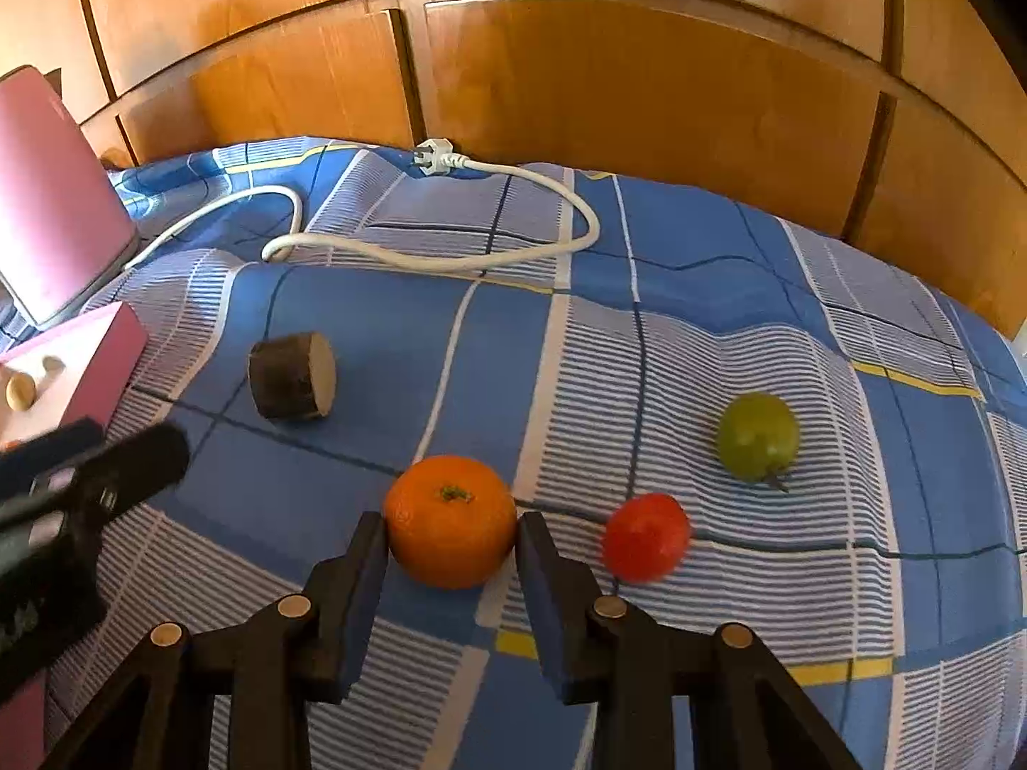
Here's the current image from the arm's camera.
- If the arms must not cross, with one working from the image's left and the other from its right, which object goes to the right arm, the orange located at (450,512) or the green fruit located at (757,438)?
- The green fruit
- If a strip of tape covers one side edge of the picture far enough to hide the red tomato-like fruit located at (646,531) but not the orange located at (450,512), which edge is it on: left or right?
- Right
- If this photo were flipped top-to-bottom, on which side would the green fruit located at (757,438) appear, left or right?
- Right
